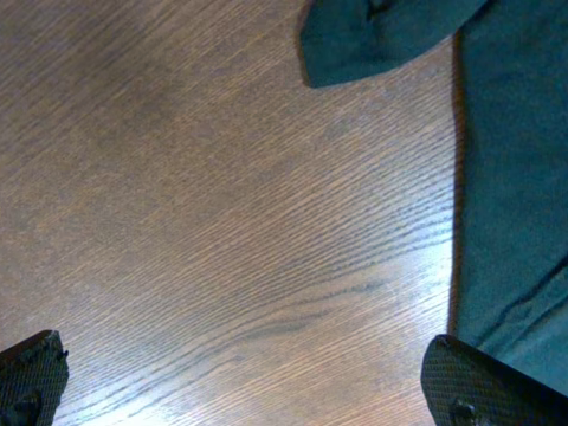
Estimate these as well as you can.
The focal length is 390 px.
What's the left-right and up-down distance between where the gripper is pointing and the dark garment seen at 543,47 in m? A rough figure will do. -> Move 0.14 m to the right and 0.07 m up to align with the dark garment seen at 543,47.
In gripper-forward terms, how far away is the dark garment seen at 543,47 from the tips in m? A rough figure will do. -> The dark garment seen at 543,47 is 0.13 m ahead.
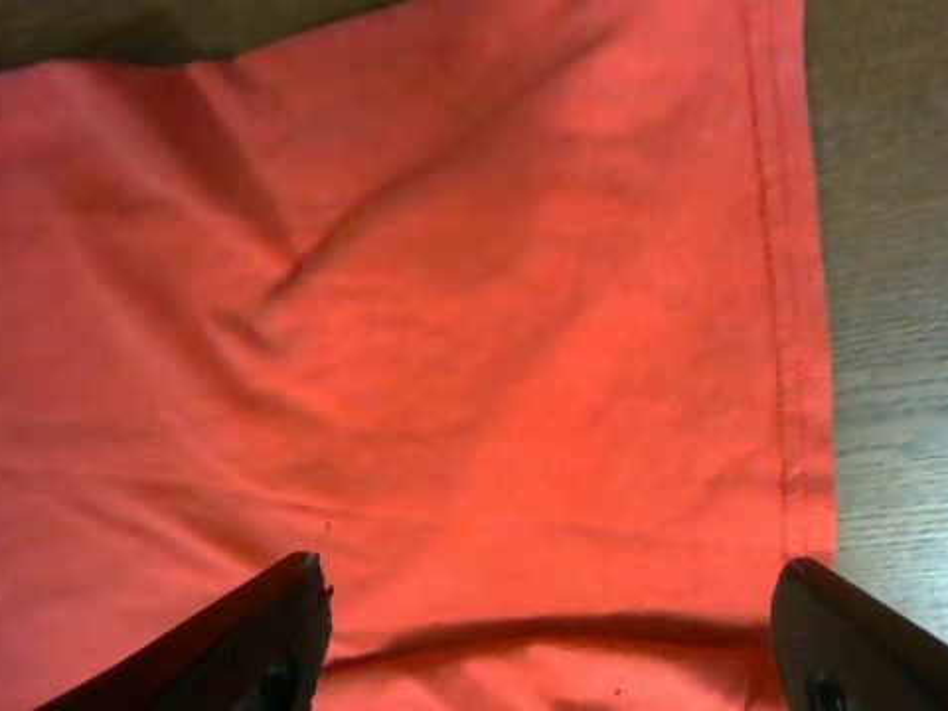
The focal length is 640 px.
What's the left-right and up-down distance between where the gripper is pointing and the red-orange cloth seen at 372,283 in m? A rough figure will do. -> Move 0.06 m to the left and 0.01 m up to align with the red-orange cloth seen at 372,283.
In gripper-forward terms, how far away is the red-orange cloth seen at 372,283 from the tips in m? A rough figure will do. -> The red-orange cloth seen at 372,283 is 0.12 m ahead.
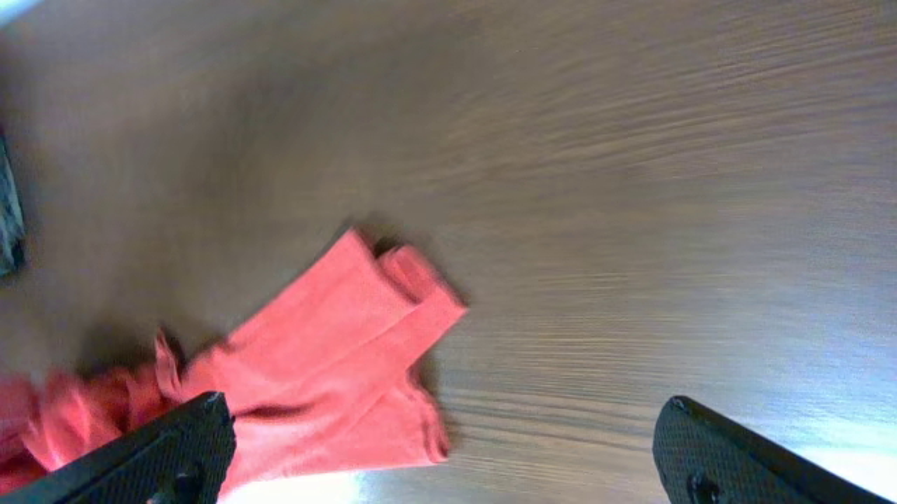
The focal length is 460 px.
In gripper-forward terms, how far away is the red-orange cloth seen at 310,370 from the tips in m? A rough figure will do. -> The red-orange cloth seen at 310,370 is 0.21 m ahead.
